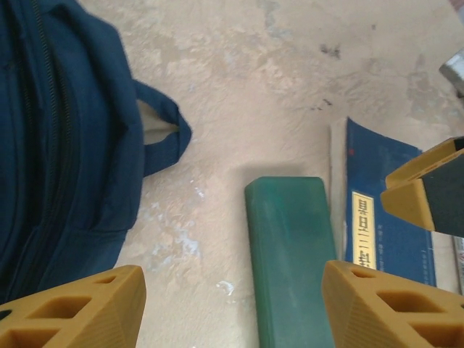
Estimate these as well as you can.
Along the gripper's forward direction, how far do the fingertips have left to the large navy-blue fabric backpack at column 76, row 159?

7.2 centimetres.

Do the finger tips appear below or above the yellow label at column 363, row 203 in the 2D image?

Below.

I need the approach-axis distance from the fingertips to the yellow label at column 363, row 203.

17.3 centimetres.

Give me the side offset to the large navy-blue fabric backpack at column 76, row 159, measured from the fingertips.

Left: 8.7 centimetres.

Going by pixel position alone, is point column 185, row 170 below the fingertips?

No.

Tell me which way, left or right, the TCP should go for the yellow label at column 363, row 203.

Right.

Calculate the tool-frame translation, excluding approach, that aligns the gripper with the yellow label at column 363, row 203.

Right: 12.8 centimetres and down: 7.8 centimetres.

